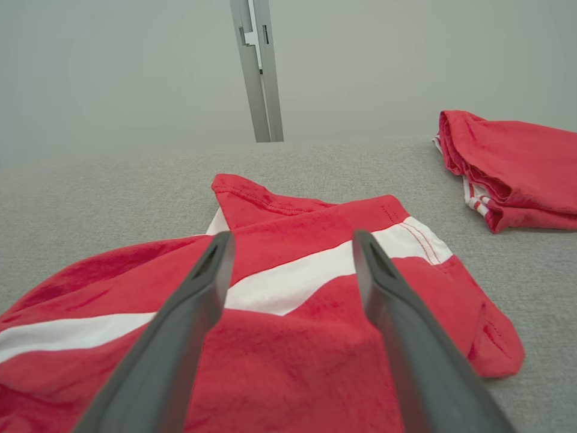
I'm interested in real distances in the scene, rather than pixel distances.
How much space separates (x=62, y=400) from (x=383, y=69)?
2.375 feet

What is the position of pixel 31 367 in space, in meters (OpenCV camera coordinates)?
(-0.120, 0.071, 0.131)

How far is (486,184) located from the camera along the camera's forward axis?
0.842 ft

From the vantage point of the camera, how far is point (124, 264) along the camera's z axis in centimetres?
20.9

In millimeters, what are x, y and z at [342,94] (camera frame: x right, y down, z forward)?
(125, -281, 686)

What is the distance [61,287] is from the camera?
0.636ft

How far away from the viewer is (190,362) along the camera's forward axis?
0.230 feet

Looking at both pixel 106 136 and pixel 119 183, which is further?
pixel 106 136

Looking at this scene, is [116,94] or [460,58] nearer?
[460,58]

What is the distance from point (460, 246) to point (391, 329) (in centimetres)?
19.2

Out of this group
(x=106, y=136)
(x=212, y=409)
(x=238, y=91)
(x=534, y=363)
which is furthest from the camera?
(x=106, y=136)

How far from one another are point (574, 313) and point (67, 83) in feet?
3.415

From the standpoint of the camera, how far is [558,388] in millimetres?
152

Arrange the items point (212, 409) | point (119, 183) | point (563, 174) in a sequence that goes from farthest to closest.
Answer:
point (119, 183)
point (563, 174)
point (212, 409)

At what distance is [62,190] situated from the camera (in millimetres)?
377

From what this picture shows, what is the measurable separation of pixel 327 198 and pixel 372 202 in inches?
2.02

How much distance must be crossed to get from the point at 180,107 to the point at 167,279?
691mm

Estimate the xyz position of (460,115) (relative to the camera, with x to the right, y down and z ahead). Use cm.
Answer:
(19.2, -11.3, 33.1)

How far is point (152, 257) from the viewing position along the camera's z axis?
0.703 feet

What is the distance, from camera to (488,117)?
0.676m

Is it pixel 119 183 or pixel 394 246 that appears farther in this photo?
pixel 119 183

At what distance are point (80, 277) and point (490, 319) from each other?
263 mm

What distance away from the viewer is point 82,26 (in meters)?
0.664
